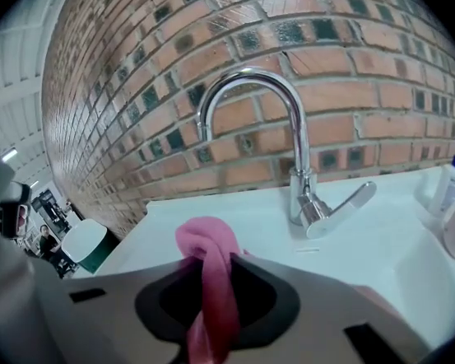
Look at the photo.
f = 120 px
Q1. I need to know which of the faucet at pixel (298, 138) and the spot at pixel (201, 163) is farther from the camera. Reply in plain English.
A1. The spot at pixel (201, 163) is further.

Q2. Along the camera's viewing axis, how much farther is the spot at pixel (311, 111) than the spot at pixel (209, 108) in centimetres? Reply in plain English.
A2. Depth difference is 3.9 centimeters.

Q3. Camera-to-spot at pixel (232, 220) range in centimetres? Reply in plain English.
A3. It's about 28.4 centimeters away.

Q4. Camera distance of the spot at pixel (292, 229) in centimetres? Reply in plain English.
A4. Estimated at 21.7 centimeters.

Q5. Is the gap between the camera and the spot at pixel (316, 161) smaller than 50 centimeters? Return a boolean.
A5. true

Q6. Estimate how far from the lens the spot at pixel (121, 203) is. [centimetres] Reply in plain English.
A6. It's about 55.6 centimeters away.

